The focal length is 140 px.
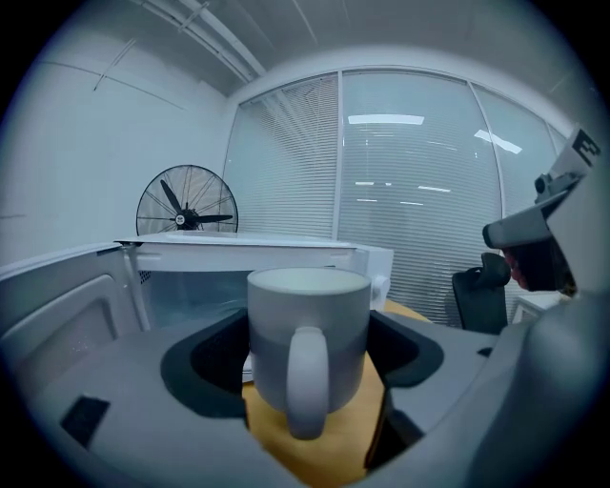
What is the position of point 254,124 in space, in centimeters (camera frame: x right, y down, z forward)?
(-48.0, -107.7, 103.7)

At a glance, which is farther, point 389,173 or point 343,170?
point 343,170

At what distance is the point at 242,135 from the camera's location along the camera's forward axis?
1.087 metres

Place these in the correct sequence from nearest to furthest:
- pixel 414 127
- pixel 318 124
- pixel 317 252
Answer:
1. pixel 317 252
2. pixel 414 127
3. pixel 318 124

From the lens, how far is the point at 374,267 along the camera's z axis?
0.816 feet

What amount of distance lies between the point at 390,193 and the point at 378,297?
26.57 inches

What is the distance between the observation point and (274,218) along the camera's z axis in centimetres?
98.8

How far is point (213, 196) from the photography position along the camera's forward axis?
0.883m

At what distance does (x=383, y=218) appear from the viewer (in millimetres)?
738

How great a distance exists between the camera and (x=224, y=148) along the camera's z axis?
3.811ft

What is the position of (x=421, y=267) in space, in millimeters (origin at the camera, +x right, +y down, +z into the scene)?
(632, 132, 668)

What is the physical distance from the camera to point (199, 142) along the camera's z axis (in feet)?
3.324

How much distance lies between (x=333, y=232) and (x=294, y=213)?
290 millimetres

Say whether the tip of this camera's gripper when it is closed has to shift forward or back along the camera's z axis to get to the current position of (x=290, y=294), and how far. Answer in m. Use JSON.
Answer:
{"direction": "back", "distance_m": 0.050}

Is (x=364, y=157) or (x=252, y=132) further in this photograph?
(x=252, y=132)

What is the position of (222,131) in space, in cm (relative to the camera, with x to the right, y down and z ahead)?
(-87.6, -116.6, 113.8)

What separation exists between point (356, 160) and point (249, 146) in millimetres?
918

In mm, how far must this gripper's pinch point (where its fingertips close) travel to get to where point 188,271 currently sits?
143

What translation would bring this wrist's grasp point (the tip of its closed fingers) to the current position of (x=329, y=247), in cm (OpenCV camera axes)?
(2.8, -4.7, 12.0)

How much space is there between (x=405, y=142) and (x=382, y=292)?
0.912m

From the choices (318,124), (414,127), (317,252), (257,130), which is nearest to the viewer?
(317,252)

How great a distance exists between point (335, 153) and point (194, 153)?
4.114 feet

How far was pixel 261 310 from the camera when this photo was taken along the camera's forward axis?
6.7 cm

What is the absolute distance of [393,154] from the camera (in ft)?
2.255

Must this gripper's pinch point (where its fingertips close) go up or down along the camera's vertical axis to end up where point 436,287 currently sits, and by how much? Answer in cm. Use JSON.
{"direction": "down", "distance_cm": 19.5}

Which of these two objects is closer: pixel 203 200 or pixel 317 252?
pixel 317 252

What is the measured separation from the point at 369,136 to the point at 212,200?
112.1 cm
